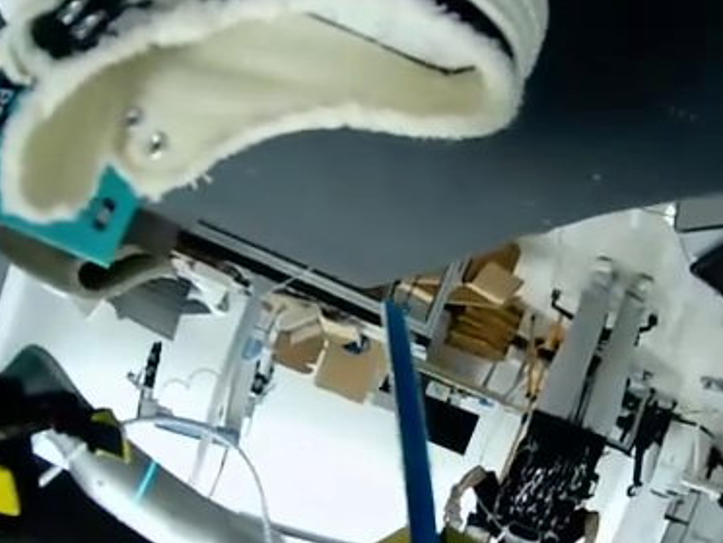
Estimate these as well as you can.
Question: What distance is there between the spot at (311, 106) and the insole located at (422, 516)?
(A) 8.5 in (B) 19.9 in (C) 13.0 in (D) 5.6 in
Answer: D

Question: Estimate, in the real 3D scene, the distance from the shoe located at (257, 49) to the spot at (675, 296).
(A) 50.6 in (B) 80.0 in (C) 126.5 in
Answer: B

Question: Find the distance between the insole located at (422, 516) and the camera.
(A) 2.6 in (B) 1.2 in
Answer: A

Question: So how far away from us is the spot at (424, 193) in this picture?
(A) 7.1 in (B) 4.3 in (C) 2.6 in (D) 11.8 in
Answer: D

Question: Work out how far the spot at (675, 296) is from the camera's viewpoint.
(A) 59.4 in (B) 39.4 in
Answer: A

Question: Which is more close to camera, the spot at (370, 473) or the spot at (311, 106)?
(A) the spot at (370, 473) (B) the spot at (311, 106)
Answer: B

